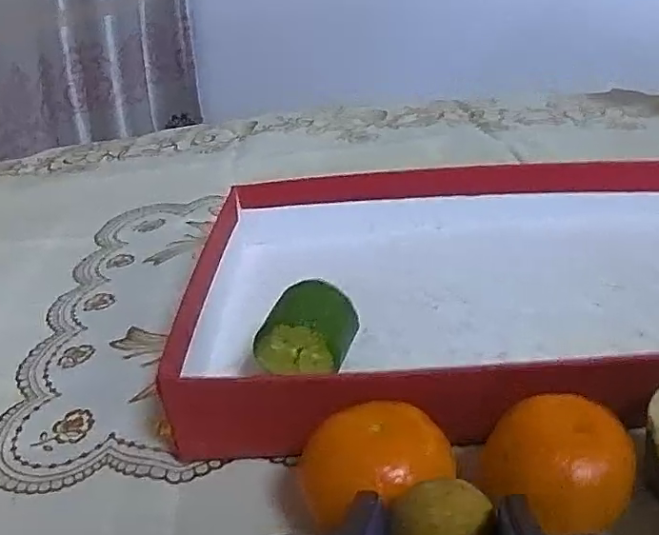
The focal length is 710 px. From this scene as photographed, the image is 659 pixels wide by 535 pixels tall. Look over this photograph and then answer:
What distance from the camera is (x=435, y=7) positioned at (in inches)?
46.28

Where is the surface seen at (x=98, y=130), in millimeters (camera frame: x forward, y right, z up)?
(1242, -427, 253)

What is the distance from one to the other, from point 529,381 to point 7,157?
0.955 m

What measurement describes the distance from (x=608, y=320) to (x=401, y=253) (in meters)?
0.115

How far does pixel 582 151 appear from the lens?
20.46 inches

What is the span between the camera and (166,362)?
235mm

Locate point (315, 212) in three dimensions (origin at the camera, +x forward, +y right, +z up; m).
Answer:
(0.388, -0.008, 0.030)

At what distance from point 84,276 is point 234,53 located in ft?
3.397

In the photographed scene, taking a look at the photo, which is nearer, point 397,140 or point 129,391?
point 129,391

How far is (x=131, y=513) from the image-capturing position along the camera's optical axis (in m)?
0.215

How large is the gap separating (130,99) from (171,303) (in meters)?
1.058

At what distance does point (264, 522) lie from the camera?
20.7 centimetres

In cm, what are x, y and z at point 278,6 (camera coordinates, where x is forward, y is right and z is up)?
(126.8, -10.7, 48.8)

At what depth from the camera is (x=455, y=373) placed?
21.2 centimetres

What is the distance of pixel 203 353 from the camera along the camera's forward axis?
0.925 ft

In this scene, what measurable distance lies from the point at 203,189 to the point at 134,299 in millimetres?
165

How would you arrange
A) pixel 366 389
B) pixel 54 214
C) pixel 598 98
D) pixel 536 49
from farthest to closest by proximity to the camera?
1. pixel 536 49
2. pixel 598 98
3. pixel 54 214
4. pixel 366 389

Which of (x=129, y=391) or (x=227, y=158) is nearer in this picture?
(x=129, y=391)

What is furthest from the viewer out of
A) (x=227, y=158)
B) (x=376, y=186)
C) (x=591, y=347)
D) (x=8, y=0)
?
(x=8, y=0)

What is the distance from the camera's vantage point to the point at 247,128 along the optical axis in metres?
0.647

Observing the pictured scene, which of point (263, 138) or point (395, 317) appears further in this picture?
point (263, 138)

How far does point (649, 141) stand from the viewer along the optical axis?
54.8 cm

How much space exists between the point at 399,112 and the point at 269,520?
0.513 meters
